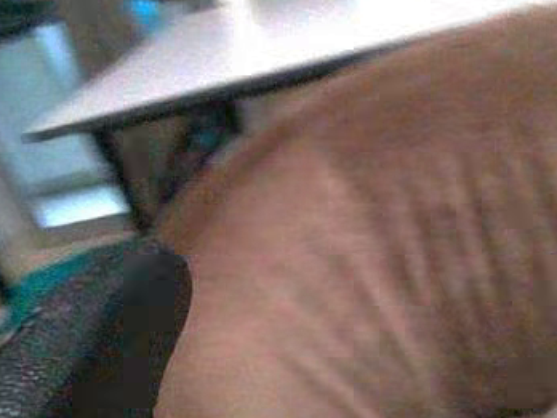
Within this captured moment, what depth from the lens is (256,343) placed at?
21.27 inches

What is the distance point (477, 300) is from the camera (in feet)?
1.973

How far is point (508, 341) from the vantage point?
0.608 m

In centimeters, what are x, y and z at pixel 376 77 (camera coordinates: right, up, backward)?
(10.0, 13.1, -65.3)

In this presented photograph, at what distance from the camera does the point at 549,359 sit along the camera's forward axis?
0.607 metres

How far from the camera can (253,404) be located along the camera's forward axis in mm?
524

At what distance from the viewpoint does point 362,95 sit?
0.641 meters

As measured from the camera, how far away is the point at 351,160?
24.12 inches

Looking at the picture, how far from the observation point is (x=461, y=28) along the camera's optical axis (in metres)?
0.665

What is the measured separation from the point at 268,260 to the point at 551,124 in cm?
28.7

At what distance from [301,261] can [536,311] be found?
22.8 centimetres

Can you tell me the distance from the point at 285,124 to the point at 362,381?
0.258m

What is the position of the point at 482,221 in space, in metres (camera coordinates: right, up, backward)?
(0.190, -0.012, -0.594)

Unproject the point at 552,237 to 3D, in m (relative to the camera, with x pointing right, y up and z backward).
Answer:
(0.253, -0.027, -0.583)

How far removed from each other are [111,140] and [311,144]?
384 millimetres

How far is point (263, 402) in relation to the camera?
52.9cm

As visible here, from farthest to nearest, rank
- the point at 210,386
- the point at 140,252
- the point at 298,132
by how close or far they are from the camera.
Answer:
the point at 298,132 → the point at 210,386 → the point at 140,252

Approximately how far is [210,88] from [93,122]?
0.167 meters

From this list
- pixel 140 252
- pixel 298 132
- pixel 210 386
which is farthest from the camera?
pixel 298 132

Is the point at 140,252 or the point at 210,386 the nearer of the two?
the point at 140,252

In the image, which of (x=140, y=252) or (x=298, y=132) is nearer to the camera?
(x=140, y=252)

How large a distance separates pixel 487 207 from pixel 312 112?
19.2 cm
